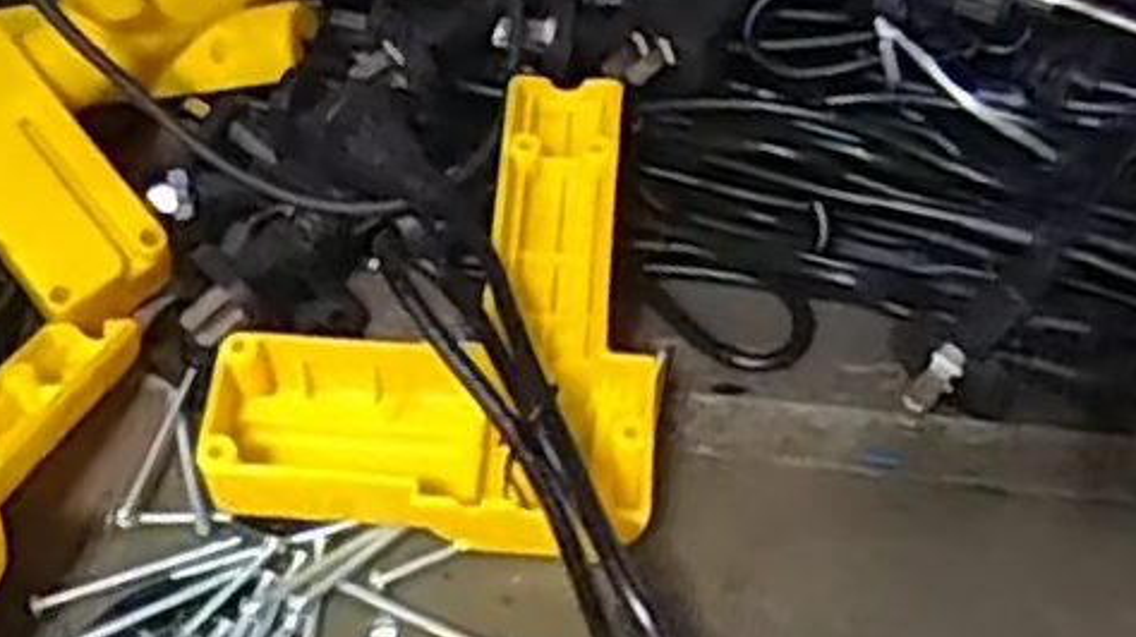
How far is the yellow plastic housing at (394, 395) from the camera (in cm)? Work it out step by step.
Edges: (519, 75), (519, 558)
True size: about 13.5 cm
Apparent size = 558 - 75 = 483 px
Focal length: about 1520 px
Depth = focal length * true size / apparent size = 1520 * 13.5 / 483 = 42.5 cm
